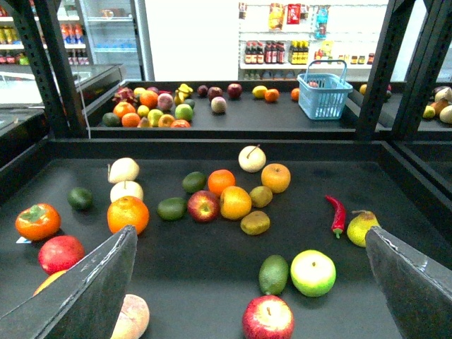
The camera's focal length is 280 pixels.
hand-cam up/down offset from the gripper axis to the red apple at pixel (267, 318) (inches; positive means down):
13.6
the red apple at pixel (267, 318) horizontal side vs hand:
right
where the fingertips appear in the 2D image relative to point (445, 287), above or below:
above
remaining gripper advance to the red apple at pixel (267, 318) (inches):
7.4
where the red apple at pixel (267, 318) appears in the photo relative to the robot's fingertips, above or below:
below
